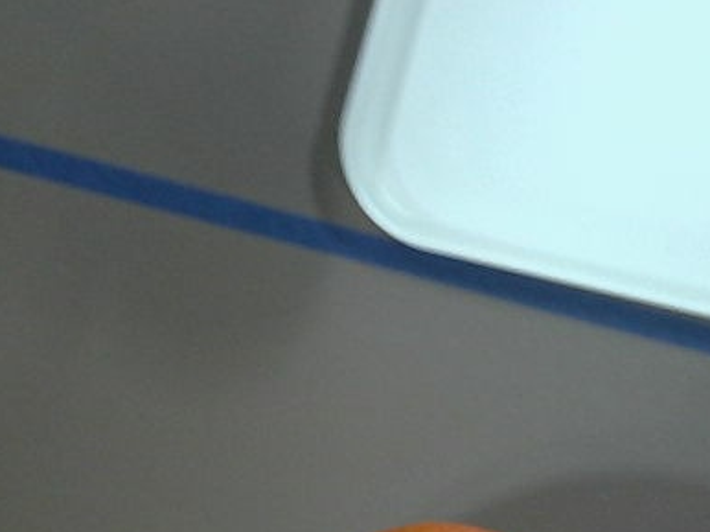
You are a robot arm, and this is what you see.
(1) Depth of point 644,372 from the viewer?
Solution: 28.5cm
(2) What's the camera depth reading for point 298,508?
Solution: 27.7cm
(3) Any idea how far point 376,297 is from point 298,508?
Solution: 7.4cm
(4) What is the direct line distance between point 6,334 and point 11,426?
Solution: 2.9cm
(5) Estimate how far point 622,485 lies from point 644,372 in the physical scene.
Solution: 3.9cm
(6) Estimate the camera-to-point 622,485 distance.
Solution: 28.5cm
